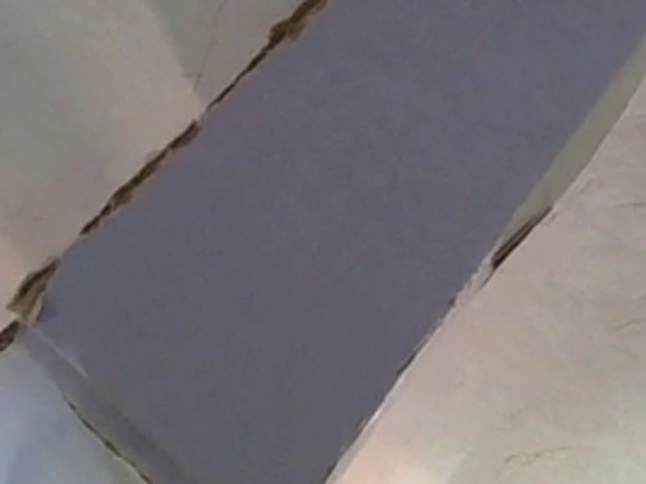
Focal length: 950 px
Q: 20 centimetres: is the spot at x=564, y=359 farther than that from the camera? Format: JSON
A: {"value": true}
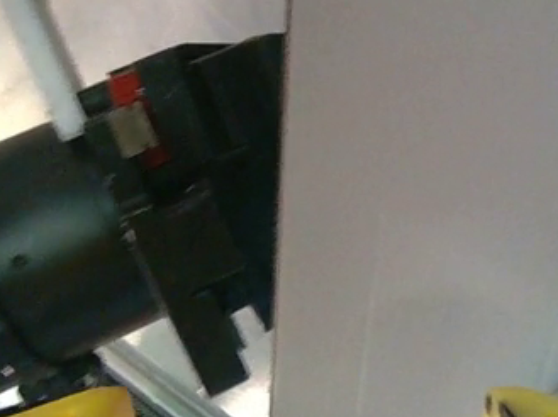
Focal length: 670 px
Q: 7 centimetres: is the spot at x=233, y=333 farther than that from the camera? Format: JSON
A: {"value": true}
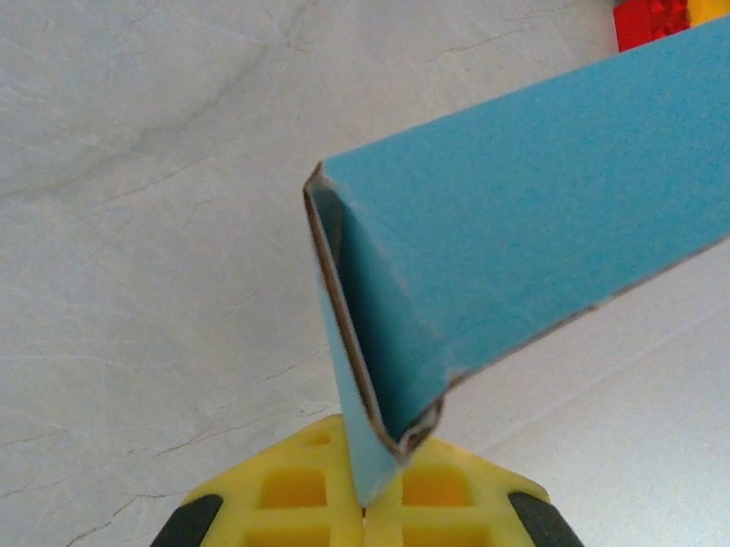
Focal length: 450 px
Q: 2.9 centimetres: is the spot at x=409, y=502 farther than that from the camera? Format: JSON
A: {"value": true}
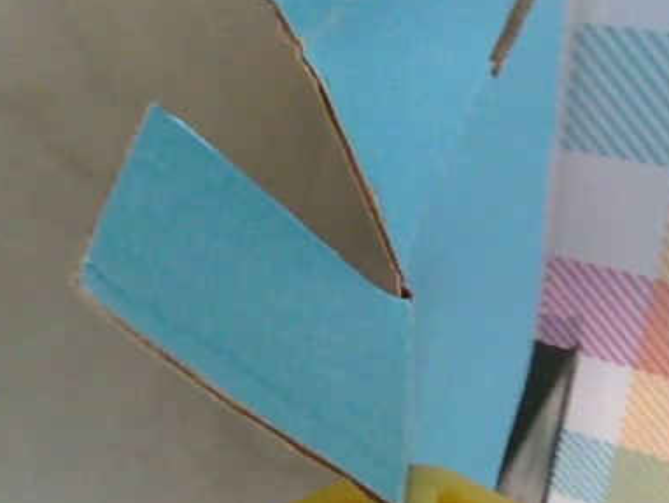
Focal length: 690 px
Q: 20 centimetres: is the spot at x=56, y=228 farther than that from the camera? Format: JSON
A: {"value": false}
